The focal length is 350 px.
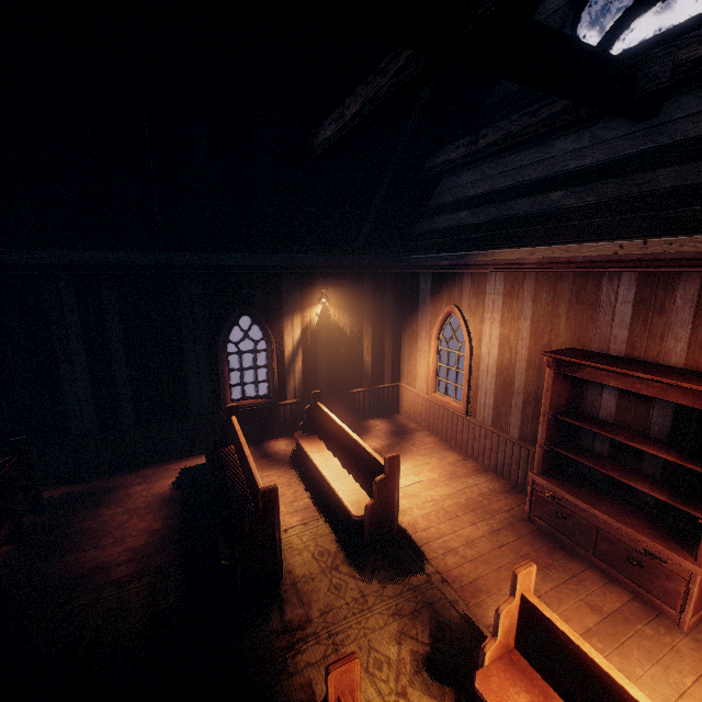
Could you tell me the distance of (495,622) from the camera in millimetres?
2977

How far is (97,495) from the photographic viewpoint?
6094mm

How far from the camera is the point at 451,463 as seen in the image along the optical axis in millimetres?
7062

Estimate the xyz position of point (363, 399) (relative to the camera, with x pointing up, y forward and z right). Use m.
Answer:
(-1.25, 8.98, 0.32)

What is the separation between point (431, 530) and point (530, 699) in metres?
2.52

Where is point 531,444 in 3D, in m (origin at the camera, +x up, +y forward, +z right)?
(-1.59, 5.95, 3.06)

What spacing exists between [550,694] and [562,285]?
4676 mm

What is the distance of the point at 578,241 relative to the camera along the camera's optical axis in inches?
196

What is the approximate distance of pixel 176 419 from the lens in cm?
712

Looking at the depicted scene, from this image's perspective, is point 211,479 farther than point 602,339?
Yes

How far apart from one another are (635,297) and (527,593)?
12.1 ft

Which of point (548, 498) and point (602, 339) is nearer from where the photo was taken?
point (602, 339)

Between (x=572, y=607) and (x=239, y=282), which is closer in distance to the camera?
(x=572, y=607)

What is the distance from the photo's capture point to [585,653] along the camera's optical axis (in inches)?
99.2

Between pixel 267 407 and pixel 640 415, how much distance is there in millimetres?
6552

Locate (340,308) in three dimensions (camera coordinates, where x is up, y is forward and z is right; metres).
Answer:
(0.99, 8.25, -0.24)

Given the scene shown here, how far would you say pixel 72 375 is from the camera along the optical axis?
6234mm

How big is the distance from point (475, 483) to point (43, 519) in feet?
23.5

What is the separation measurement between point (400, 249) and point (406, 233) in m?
0.50

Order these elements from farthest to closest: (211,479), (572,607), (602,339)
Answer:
1. (211,479)
2. (602,339)
3. (572,607)

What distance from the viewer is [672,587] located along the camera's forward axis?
382 centimetres

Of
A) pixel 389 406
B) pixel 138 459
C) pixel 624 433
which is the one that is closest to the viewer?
pixel 624 433

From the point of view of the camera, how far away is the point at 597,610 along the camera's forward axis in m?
3.99
